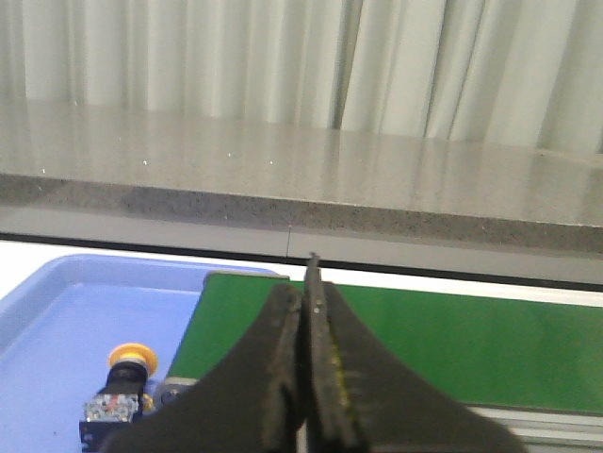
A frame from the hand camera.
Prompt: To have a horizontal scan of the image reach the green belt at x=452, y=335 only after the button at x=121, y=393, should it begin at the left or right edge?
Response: Left.

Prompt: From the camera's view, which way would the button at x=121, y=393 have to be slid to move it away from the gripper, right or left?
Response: Left.

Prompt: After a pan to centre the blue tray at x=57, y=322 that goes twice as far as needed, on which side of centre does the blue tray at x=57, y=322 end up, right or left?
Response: Right.

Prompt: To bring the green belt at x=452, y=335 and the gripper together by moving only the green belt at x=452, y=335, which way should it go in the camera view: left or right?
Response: Left.

